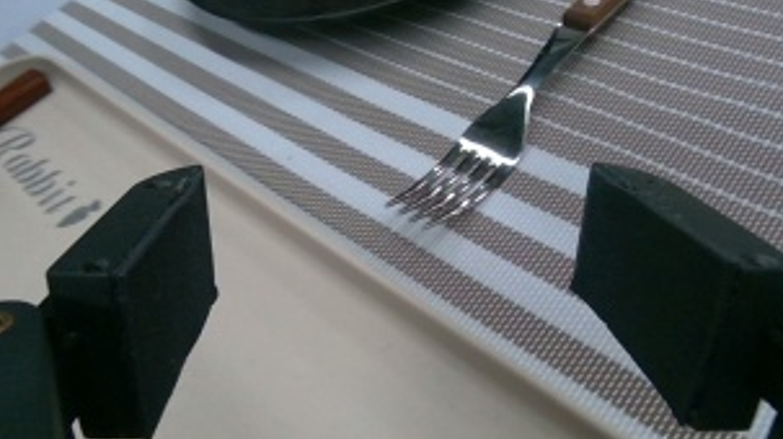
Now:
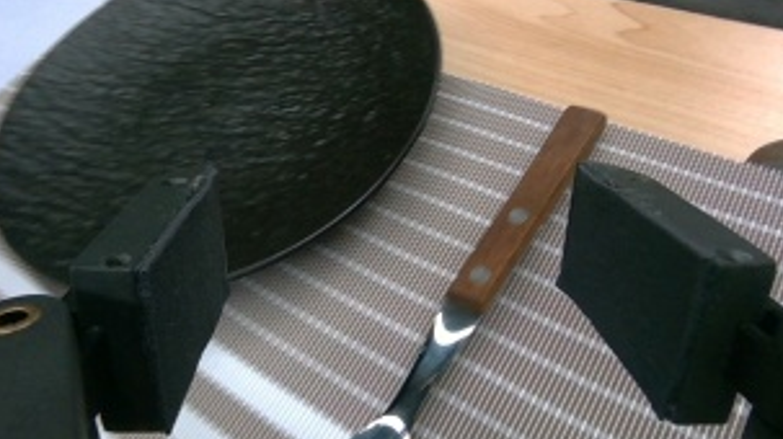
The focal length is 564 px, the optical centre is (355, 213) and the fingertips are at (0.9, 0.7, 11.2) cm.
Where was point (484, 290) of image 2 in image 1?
[594, 13]
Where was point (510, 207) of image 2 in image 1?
out of view
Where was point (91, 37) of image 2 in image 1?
out of view
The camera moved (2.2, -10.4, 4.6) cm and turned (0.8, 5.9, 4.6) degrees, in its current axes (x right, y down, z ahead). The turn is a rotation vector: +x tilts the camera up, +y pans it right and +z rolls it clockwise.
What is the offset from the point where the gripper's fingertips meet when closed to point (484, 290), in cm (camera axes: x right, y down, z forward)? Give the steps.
Same point in image 1: (594, 13)
Lens distortion: small
With the camera's turn undone = (594, 13) rotated by (-0.8, -5.9, -4.6) degrees = (512, 13)
Disparity in y = 13 - 290 = -277 px
Pixels from centre = 13 - 213 = -200 px
Depth = (focal length * move down - pixels from centre * move ahead) / disparity = (564 * (-10.4) - (-200) * 4.6) / (-277) = (-5865.6 - (-920)) / (-277) = -4945.6 / (-277) = 17.9 cm
Right of the camera = (x - centre x) * depth / focal length = (484 - 355) * 17.9 / 564 = 4.1 cm
Down from the camera = (y - centre y) * depth / focal length = (290 - 213) * 17.9 / 564 = 2.4 cm
From the fingertips = (right, down, depth) - fingertips = (4.1, 2.4, 17.9) - (0.9, 0.7, 11.2) = (3.2, 1.7, 6.7) cm
Between the fingers? no
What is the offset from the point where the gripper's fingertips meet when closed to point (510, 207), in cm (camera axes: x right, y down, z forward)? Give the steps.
Same point in image 1: out of view, so can't triangulate
Depth ~ 19.3 cm
Right of the camera = (x - centre x) * depth / focal length = (510 - 355) * 19.3 / 564 = 5.3 cm
Down from the camera = (y - centre y) * depth / focal length = (207 - 213) * 19.3 / 564 = -0.2 cm
From the fingertips = (right, down, depth) - fingertips = (5.3, -0.2, 19.3) - (0.9, 0.7, 11.2) = (4.4, -0.9, 8.1) cm
Between the fingers? no
